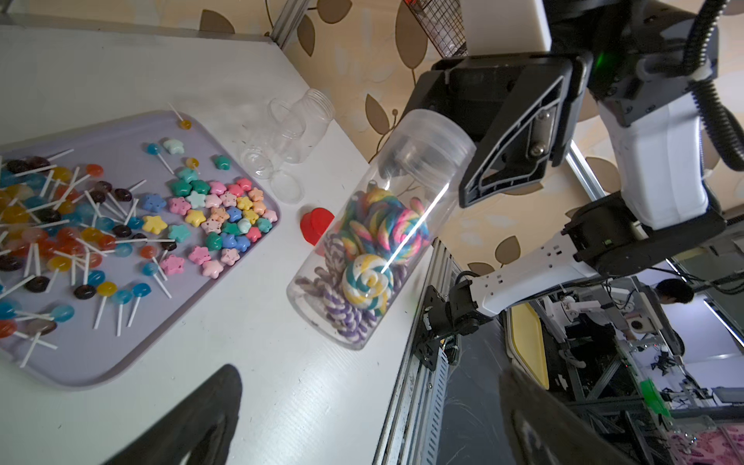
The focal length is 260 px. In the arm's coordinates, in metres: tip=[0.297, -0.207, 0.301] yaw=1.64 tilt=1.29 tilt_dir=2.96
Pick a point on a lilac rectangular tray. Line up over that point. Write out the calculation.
Lilac rectangular tray: pixel (80, 354)
Spot straight below the gripper: (183, 441)
Gap right in the image ≈ -0.108 m
Gap up in the image ≈ 0.054 m
Image right, in the arm's axes = (cos(yaw), sin(yaw)) = (cos(1.64), sin(1.64)) = (-0.069, 0.998)
Image up, in the arm's axes = (-sin(yaw), cos(yaw)) = (-0.998, -0.069)
Move = gap right · image right + gap up · image up = -0.108 · (-0.069, 0.998) + 0.054 · (-0.998, -0.069) = (-0.046, -0.112) m
Target = tip + move = (0.297, -0.207) + (-0.046, -0.112) = (0.251, -0.319) m
Distance to move = √((-0.046)² + (-0.112)²) = 0.121 m
Lined up before the move (within 0.02 m)? 0.121 ≥ 0.02, so no
